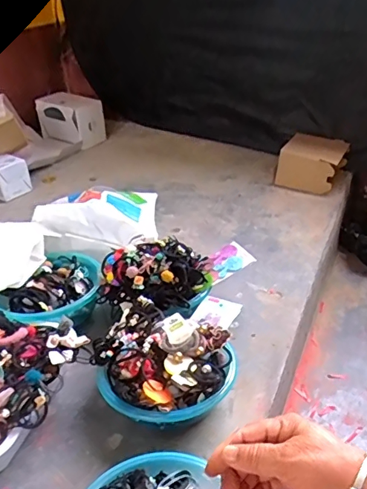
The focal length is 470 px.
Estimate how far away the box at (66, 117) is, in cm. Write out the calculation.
Opposite edges: (38, 120), (105, 120)
True span ≈ 25.0 cm
Apparent span = 105 − 38 = 67 px
Distance = focal length × true span ÷ apparent span = 470 × 25.0 ÷ 67 = 175.4 cm
